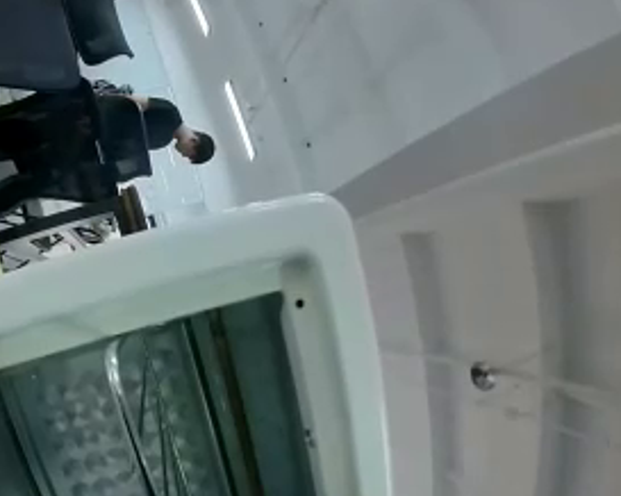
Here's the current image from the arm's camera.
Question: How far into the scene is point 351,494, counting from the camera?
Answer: 11.8 cm

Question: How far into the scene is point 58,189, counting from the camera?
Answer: 120.3 cm

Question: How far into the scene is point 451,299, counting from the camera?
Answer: 347.4 cm

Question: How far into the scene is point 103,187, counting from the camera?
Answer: 124.0 cm

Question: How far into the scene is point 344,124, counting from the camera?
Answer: 417.3 cm

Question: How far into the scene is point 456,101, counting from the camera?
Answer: 306.1 cm

